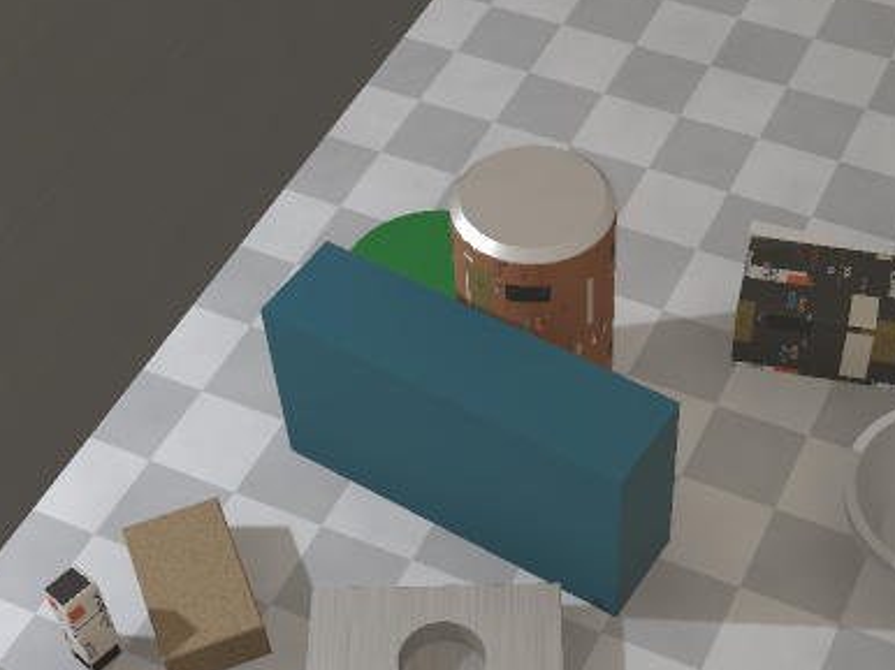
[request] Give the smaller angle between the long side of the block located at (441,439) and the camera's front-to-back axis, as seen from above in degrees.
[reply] 52
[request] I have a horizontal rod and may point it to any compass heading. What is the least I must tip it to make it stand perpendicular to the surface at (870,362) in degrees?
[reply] 0
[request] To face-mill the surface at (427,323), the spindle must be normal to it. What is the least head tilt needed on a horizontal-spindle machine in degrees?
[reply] 90
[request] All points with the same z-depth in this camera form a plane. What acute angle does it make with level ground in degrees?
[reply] 42
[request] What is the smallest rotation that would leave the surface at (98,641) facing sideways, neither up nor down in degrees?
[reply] 0
